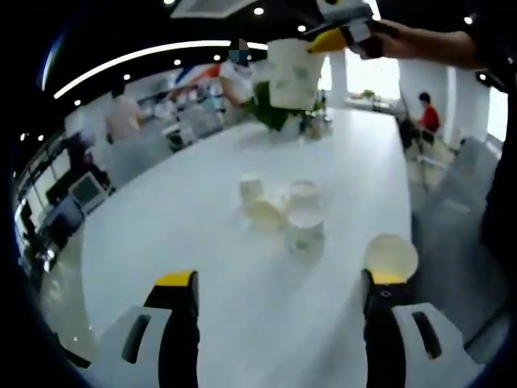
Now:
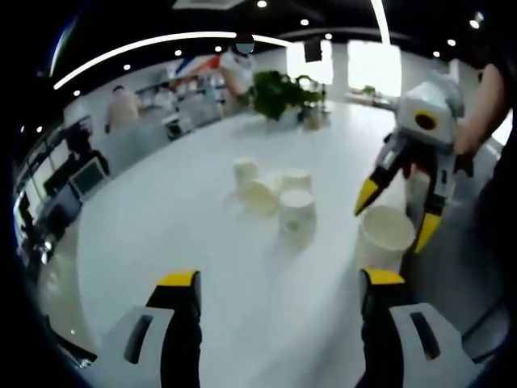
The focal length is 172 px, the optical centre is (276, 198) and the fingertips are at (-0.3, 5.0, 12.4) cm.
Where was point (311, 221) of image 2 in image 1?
[320, 240]
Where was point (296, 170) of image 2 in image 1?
[302, 186]
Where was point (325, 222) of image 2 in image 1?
[333, 238]
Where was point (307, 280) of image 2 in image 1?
[316, 298]
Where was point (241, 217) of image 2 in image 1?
[248, 233]
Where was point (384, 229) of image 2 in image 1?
[392, 256]
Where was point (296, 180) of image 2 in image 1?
[303, 197]
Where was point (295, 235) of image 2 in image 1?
[304, 254]
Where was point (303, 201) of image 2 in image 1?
[312, 221]
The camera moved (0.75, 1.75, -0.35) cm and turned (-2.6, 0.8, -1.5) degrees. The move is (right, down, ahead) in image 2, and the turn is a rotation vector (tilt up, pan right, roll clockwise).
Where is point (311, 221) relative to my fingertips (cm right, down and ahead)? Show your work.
Match in image 1: (320, 240)
Lens distortion: too large to triangulate
Estimated depth ≈ 26.1 cm
Right of the camera = (x - centre x) * depth / focal length = (311 - 276) * 26.1 / 172 = 5.3 cm
Down from the camera = (y - centre y) * depth / focal length = (221 - 198) * 26.1 / 172 = 3.5 cm
From the fingertips = (right, down, depth) - fingertips = (5.3, 3.5, 26.1) - (-0.3, 5.0, 12.4) = (5.6, -1.5, 13.7) cm
Between the fingers? no
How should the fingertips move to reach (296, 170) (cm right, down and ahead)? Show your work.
Match in image 1: (302, 186)
Lens distortion: small
With the camera's turn undone = (302, 186) rotated by (2.6, -0.8, 1.5) degrees = (300, 179)
Shift in y = 179 - 170 = 9 px, too small to triangulate
Estimated depth ≈ 31.9 cm
Right of the camera ≈ 3.7 cm
Down from the camera ≈ -5.4 cm
From the fingertips = (right, down, depth) - fingertips = (3.7, -5.4, 31.9) - (-0.3, 5.0, 12.4) = (4.0, -10.4, 19.5) cm
Between the fingers? no
